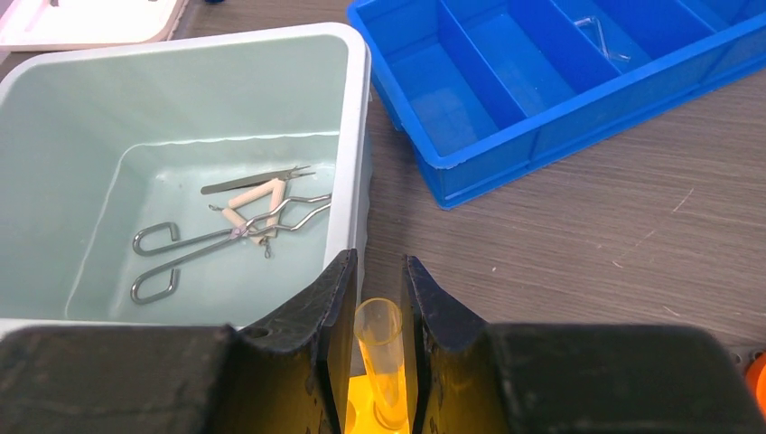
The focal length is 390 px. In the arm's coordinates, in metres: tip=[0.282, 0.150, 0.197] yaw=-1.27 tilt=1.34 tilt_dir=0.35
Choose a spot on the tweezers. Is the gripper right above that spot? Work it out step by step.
Tweezers: pixel (251, 181)
Going straight down, the gripper lands at: (424, 339)
Offset right in the image ≈ -0.165 m
Offset up in the image ≈ 0.154 m
Image right, in the arm's axes = (cos(yaw), sin(yaw)) = (cos(-1.27), sin(-1.27)) = (0.296, -0.955)
Image up, in the arm's axes = (-sin(yaw), cos(yaw)) = (0.955, 0.296)
Move = offset right × image right + offset up × image up = -0.165 × (0.296, -0.955) + 0.154 × (0.955, 0.296) = (0.098, 0.203) m
New position = tip + move = (0.282, 0.150) + (0.098, 0.203) = (0.380, 0.353) m
Length of the move = √(0.098² + 0.203²) = 0.225 m
Lined up (within 0.02 m)? 0.225 ≥ 0.02, so no
